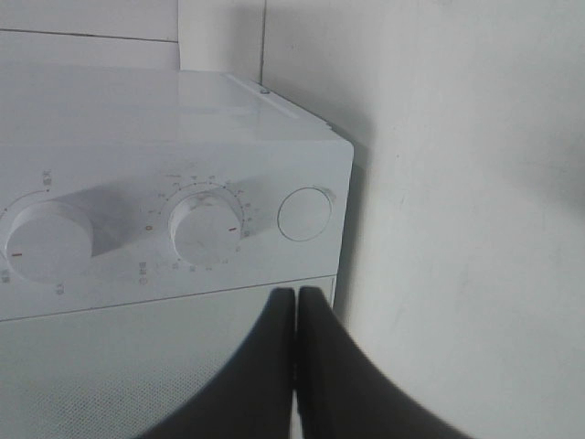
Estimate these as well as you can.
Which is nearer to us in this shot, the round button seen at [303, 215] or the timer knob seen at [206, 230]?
the timer knob
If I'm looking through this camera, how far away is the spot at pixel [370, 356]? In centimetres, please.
30.0 cm
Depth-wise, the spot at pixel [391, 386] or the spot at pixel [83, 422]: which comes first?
the spot at pixel [391, 386]
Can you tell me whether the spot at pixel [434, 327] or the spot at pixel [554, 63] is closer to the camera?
the spot at pixel [554, 63]
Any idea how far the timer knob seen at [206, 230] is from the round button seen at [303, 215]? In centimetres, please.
6.5 cm
